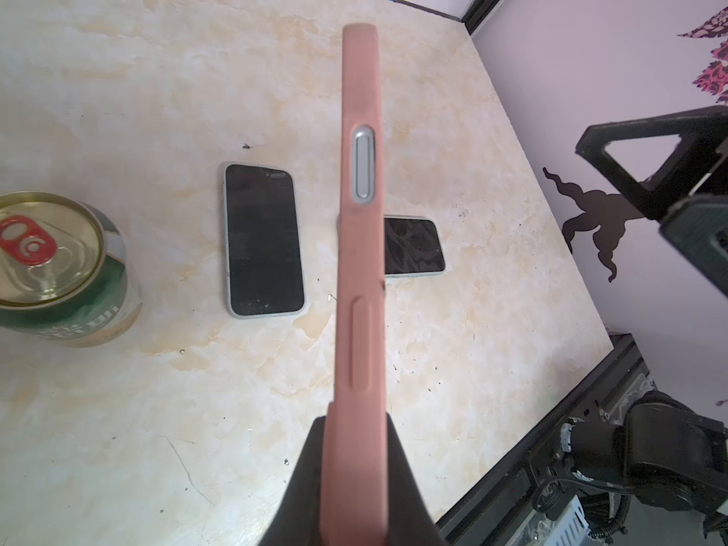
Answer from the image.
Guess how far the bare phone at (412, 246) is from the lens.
398mm, roughly.
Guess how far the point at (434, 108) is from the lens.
526mm, roughly.
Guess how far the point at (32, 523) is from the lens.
185mm, roughly.
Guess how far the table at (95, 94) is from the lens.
262mm, roughly.
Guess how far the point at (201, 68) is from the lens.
323mm, roughly.
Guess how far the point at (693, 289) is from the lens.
556mm, roughly.
